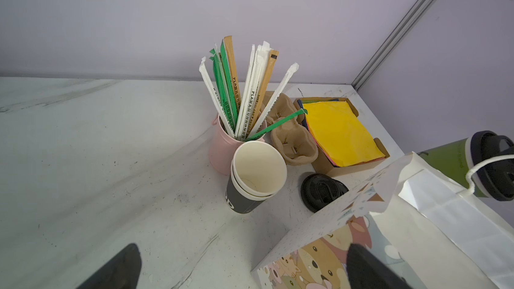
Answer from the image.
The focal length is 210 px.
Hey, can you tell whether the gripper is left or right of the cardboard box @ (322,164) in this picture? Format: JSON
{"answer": "left"}
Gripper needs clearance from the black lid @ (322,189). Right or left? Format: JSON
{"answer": "left"}
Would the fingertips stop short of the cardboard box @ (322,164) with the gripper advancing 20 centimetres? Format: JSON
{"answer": true}
